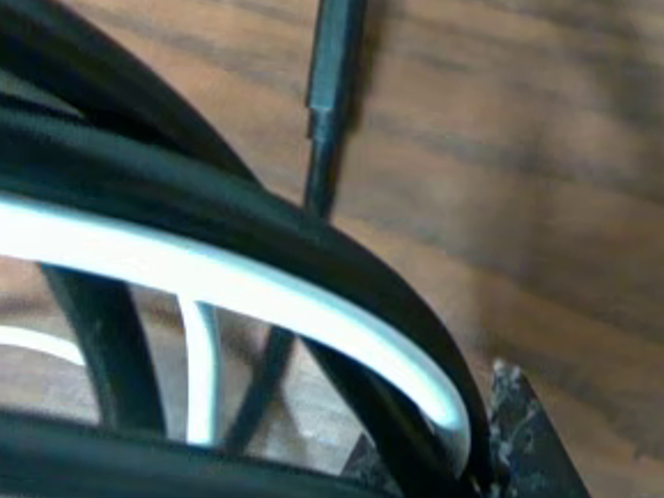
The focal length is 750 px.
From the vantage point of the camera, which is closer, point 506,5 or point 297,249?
point 297,249

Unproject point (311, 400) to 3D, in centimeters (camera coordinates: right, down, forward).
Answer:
(-0.3, 2.9, 14.7)

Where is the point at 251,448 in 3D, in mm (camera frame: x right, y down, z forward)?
(-14, 38, 149)

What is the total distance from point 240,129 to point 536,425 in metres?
0.097

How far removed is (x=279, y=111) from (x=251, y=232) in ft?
0.311

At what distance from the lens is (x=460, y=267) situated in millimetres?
144

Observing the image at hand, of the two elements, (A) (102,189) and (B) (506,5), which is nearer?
(A) (102,189)

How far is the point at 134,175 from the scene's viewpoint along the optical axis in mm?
58

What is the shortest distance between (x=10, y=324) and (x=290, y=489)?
114 mm

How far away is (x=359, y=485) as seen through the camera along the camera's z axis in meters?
0.068

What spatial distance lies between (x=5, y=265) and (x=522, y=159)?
107mm

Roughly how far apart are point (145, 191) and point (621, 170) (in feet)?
0.351

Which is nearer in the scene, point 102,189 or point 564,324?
point 102,189

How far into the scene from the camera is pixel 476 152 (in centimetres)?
14.5

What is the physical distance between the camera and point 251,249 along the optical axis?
6.4 centimetres

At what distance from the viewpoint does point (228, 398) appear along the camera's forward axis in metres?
0.150

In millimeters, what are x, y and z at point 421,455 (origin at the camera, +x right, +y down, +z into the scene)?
(10, 21, 79)

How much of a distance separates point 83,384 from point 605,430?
10.1 cm

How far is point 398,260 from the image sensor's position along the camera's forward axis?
0.146 meters

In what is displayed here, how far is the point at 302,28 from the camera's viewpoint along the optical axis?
15.6 cm

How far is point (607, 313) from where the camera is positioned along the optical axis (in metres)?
0.137
